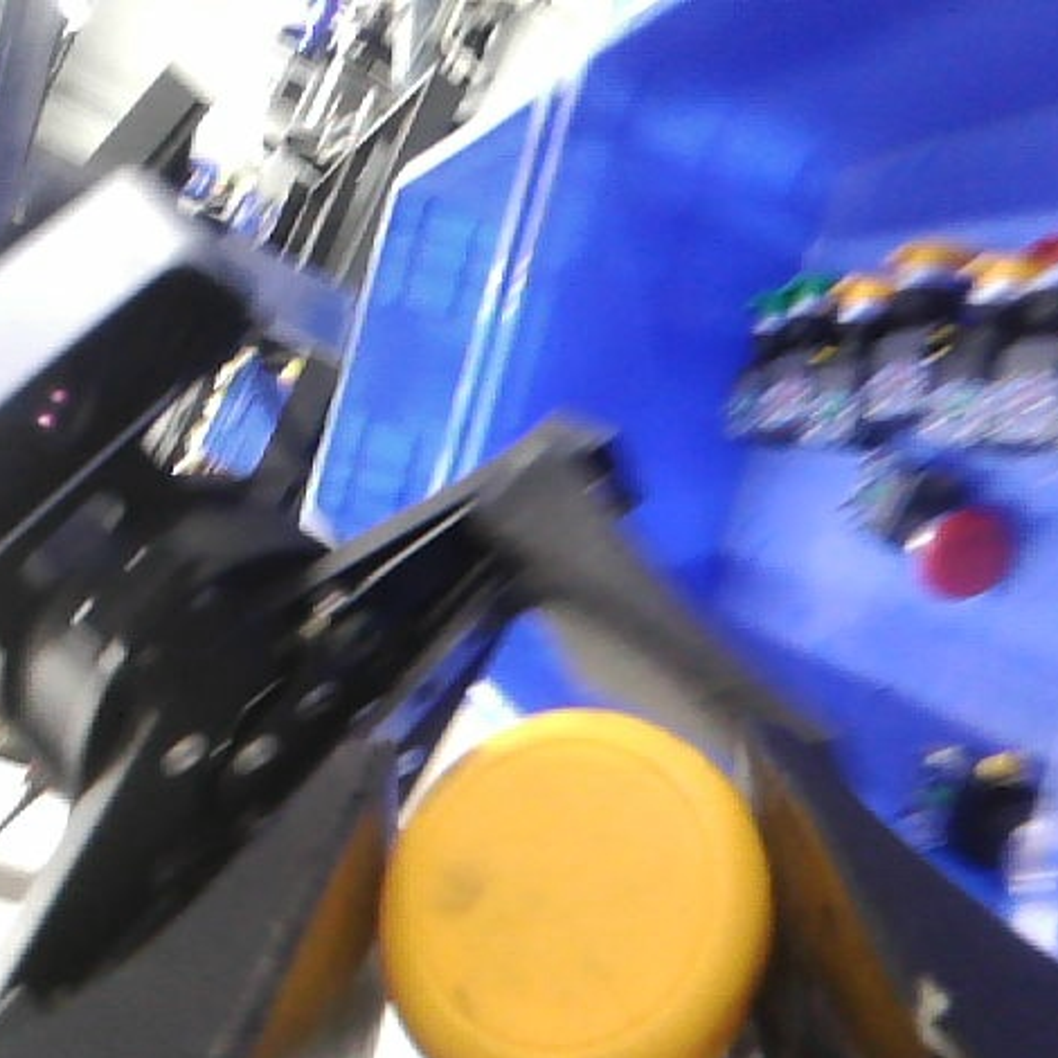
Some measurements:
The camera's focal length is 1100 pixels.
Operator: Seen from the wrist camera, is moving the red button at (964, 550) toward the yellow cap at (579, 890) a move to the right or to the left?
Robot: Left
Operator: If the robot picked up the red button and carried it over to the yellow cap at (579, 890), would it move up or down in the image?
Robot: Down
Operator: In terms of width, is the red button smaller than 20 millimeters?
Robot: Nope
